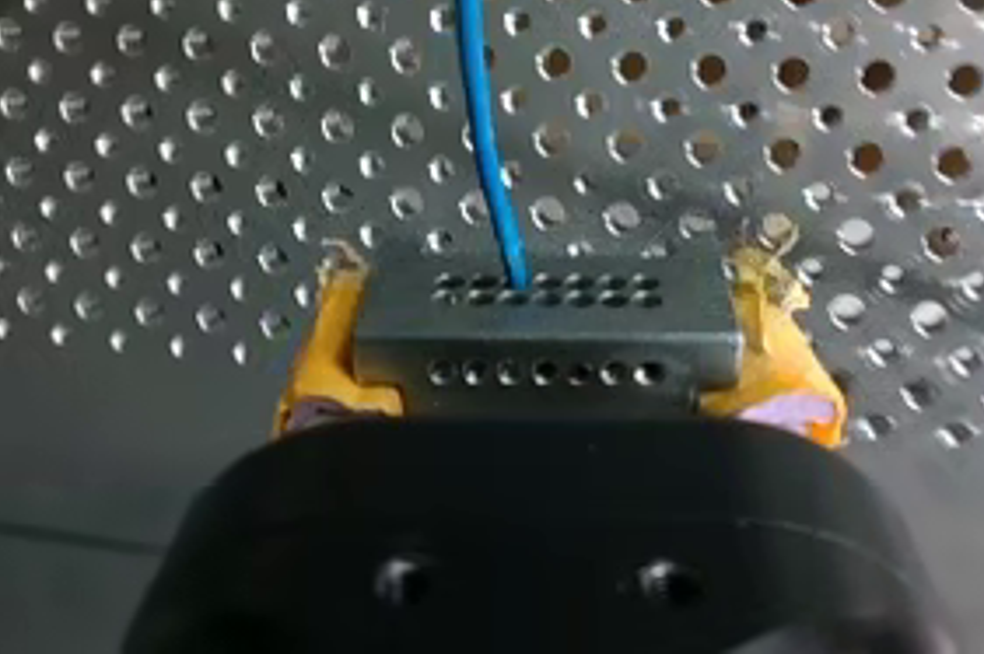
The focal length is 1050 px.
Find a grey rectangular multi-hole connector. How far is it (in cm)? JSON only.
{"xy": [614, 340], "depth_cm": 11.6}
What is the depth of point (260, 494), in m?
0.082
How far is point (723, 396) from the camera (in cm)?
11.8
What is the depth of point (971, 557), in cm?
28.1
